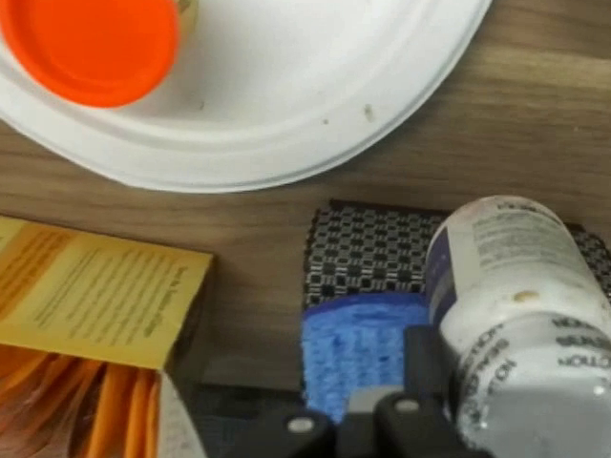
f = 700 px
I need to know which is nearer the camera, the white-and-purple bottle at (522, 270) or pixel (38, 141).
white-and-purple bottle at (522, 270)

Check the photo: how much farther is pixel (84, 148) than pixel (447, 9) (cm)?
4

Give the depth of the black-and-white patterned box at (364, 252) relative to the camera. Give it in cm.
25

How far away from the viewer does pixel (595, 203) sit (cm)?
28

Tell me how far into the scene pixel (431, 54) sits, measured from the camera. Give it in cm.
24

